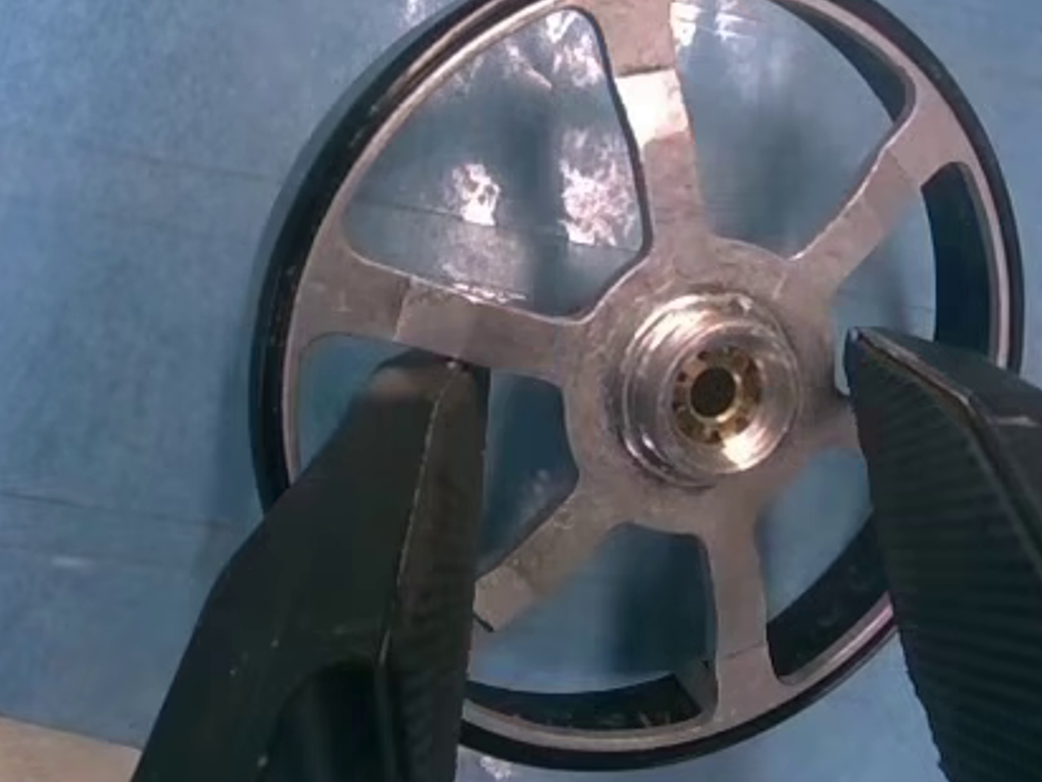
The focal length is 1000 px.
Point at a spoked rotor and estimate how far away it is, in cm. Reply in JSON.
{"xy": [643, 393], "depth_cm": 9.9}
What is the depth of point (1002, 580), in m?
0.07
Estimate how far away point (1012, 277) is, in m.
0.12
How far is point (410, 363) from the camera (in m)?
0.10
